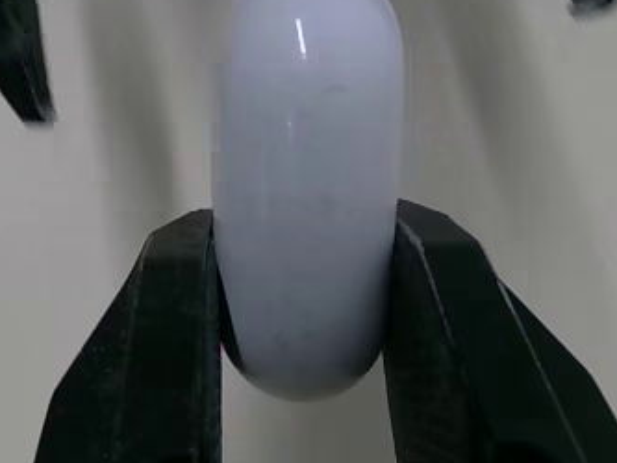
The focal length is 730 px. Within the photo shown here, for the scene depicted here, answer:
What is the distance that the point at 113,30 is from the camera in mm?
167

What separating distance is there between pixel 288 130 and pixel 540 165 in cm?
11.8

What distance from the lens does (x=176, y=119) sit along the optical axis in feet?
0.545

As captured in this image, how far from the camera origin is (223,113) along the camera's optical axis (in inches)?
3.02

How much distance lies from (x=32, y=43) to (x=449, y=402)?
2.46 inches

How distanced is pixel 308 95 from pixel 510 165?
11.4cm

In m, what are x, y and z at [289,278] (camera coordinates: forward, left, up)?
(0.076, 0.002, -0.005)

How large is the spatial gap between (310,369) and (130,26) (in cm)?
11.6

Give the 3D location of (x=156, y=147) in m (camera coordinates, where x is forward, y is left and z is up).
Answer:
(0.164, 0.035, 0.019)

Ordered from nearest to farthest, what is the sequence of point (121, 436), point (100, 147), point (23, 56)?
point (121, 436) → point (23, 56) → point (100, 147)

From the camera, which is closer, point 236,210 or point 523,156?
point 236,210

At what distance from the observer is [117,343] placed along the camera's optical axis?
67 mm

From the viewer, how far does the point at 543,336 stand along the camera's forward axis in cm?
7.1

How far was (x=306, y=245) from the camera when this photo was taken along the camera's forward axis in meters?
0.075

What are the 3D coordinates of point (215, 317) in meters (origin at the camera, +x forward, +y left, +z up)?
(0.076, 0.010, -0.009)

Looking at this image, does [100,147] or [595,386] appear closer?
[595,386]

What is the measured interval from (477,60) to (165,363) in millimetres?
136

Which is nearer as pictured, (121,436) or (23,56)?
(121,436)

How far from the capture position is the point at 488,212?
0.173 meters

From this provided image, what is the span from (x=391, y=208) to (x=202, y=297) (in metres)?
0.023

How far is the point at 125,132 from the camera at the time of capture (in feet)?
0.537

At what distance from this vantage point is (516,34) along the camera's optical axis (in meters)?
0.181

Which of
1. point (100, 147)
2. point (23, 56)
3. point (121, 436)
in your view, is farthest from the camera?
point (100, 147)
